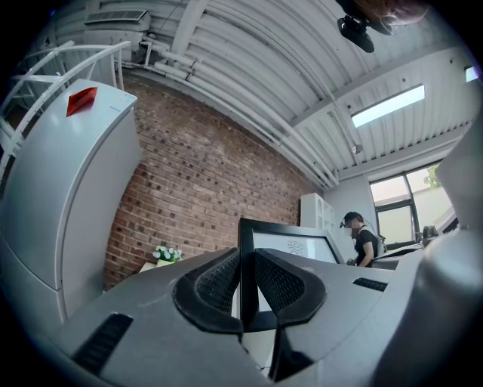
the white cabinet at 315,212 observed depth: 57.7 in
